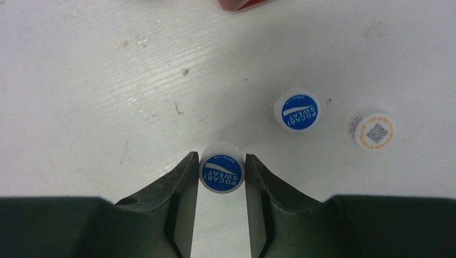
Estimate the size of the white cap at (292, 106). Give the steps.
Physical span ≈ 3.1 cm
Opposite edges: (279, 96), (315, 123)
Span in the image = √((315 − 279)² + (123 − 96)²) = 45 px
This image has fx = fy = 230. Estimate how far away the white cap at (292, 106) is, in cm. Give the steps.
Distance from the camera = focal length × physical span / span in the image = 230 × 3.1 / 45 = 15.8 cm
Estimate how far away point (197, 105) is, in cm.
17.3
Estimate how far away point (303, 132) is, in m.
0.177
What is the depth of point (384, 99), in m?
0.169
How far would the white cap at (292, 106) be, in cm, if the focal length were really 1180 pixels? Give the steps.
Distance from the camera = focal length × physical span / span in the image = 1180 × 3.1 / 45 = 81.3 cm
